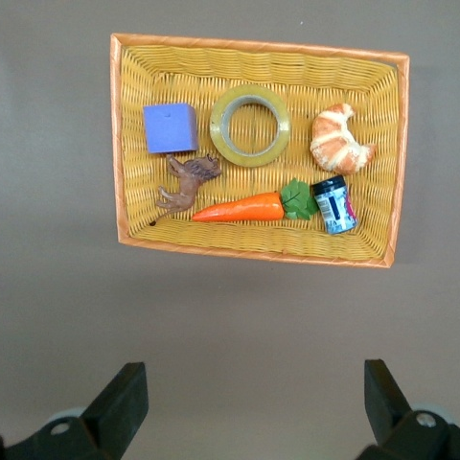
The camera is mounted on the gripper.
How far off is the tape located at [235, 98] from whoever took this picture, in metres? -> Around 0.508 m.
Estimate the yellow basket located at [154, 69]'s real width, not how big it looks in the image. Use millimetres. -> Around 281 mm.
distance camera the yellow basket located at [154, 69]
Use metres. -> Around 0.527 m.
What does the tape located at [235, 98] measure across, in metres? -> Around 0.110 m.
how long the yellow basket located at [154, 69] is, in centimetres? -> Around 39.4 cm.
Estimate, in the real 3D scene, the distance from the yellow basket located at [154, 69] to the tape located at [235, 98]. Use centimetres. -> Around 12.9 cm.
